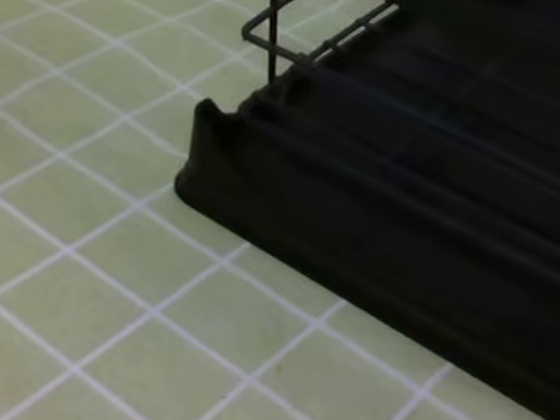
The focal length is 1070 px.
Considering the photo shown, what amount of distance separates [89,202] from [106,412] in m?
0.108

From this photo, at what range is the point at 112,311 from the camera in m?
0.389

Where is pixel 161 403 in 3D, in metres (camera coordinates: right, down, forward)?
(-0.040, 0.065, 0.360)

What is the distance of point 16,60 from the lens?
0.508m

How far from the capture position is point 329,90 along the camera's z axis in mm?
484

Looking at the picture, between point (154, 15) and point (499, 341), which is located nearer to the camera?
point (499, 341)

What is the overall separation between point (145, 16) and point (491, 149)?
0.641ft

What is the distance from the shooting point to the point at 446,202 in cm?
43.3

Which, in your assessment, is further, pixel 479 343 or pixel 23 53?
pixel 23 53

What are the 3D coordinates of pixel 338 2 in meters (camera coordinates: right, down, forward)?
(0.031, -0.112, 0.578)

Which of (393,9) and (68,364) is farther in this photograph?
(393,9)

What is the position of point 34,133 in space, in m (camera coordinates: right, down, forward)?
(-0.108, -0.034, 0.467)

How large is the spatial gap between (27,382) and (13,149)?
0.429 ft

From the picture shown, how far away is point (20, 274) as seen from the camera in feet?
1.308

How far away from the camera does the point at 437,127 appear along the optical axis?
0.473 m

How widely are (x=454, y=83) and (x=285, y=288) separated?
158 millimetres

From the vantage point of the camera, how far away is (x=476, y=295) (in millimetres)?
397

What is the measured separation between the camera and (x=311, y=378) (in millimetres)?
375

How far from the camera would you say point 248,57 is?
1.743 ft

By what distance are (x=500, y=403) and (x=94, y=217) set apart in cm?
17.1

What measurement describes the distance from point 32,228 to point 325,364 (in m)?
0.129
